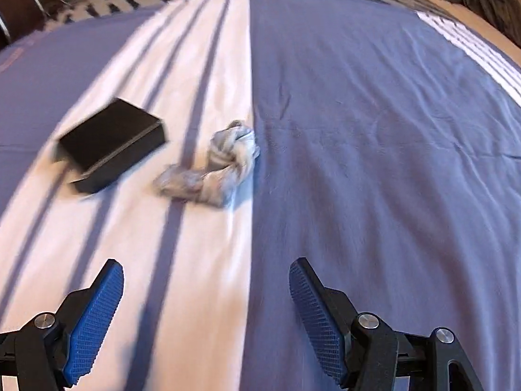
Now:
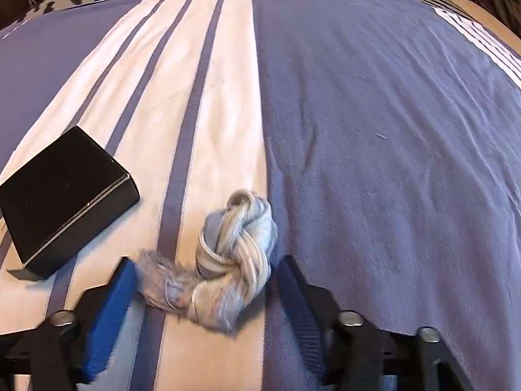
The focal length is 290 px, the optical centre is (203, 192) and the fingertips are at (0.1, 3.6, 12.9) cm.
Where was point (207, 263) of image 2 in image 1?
[215, 159]
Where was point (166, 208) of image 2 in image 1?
[185, 143]
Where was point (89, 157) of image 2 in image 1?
[130, 114]
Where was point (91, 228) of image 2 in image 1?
[132, 158]
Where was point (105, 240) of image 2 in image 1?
[142, 165]
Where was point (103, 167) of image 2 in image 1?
[141, 118]
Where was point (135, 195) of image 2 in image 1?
[163, 138]
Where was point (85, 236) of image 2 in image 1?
[127, 163]
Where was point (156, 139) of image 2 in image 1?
[176, 106]
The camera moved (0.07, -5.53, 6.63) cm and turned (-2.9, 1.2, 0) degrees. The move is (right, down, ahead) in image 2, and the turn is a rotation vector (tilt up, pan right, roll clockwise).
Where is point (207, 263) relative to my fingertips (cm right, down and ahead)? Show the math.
Same point in image 1: (215, 159)
Lens distortion: small
Corrected for the turn = (215, 159) rotated by (2.9, -1.2, 0) degrees = (209, 144)
Shift in y = 144 - 263 = -119 px
Pixels from centre = 144 - 192 = -48 px
Depth = (focal length × move down - pixels from centre × move ahead) / shift = (290 × (-5.53) - (-48) × 6.63) / (-119) = (-1603.7 - (-318.24)) / (-119) = -1285.46 / (-119) = 10.8 cm
Right of the camera = (x - centre x) × depth / focal length = (207 - 203) × 10.8 / 290 = 0.1 cm
Down from the camera = (y - centre y) × depth / focal length = (263 - 192) × 10.8 / 290 = 2.6 cm
From the fingertips = (right, down, depth) - fingertips = (0.1, 2.6, 10.8) - (0.1, 3.6, 12.9) = (0.0, -1.0, -2.1) cm
Between the fingers? maybe
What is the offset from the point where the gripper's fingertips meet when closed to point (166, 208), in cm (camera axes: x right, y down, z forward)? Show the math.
Same point in image 1: (185, 143)
Lens distortion: small
Corrected for the turn = (185, 143) rotated by (2.9, -1.2, 0) degrees = (179, 128)
Shift in y = 128 - 208 = -80 px
Pixels from centre = 128 - 192 = -64 px
Depth = (focal length × move down - pixels from centre × move ahead) / shift = (290 × (-5.53) - (-64) × 6.63) / (-80) = (-1603.7 - (-424.32)) / (-80) = -1179.38 / (-80) = 14.7 cm
Right of the camera = (x - centre x) × depth / focal length = (166 - 203) × 14.7 / 290 = -1.9 cm
Down from the camera = (y - centre y) × depth / focal length = (208 - 192) × 14.7 / 290 = 0.8 cm
From the fingertips = (right, down, depth) - fingertips = (-1.9, 0.8, 14.7) - (0.1, 3.6, 12.9) = (-2.0, -2.8, 1.8) cm
Between the fingers? no
